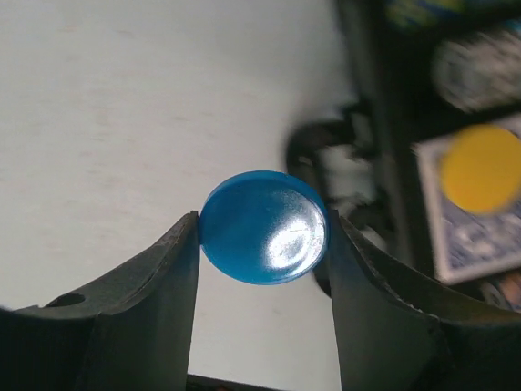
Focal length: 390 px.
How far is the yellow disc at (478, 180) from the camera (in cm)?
21.9
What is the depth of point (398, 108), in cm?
22.3
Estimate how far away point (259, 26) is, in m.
0.256
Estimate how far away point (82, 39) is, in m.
0.250
